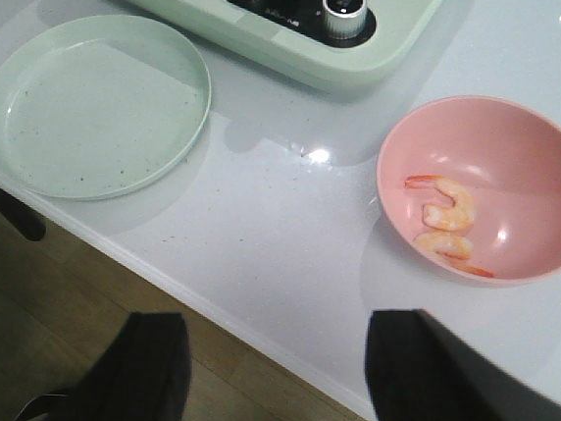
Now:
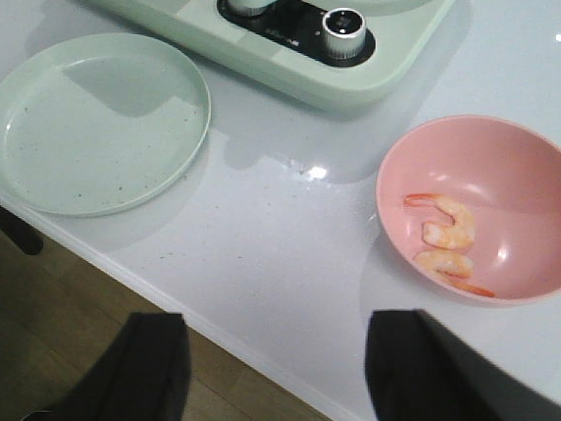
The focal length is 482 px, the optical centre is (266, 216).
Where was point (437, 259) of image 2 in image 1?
[438, 241]
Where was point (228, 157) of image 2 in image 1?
[228, 140]
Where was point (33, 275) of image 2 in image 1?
[36, 260]
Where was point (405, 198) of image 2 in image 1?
[406, 180]
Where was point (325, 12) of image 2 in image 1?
out of view
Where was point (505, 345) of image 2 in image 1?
[504, 325]
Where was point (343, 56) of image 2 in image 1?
[344, 36]
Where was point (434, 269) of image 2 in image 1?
[435, 251]
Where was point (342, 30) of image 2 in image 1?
[343, 10]
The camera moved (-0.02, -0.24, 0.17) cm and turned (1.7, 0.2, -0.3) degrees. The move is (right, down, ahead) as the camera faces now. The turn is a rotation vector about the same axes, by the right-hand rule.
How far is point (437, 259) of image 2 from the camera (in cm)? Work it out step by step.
Same point in image 1: (438, 241)
Lens distortion: small
With the camera's turn undone = (438, 241) rotated by (-1.7, -0.2, 0.3) degrees = (436, 256)
Parallax in y = 256 - 259 = -3 px, too small to triangulate
Depth by eye ≈ 32.8 cm
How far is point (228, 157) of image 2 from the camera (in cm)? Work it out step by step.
Same point in image 1: (228, 140)
Lens distortion: small
With the camera's turn undone = (228, 140) rotated by (-1.7, -0.2, 0.3) degrees = (227, 154)
Parallax in y = 154 - 157 = -3 px, too small to triangulate
Depth by eye ≈ 39.3 cm
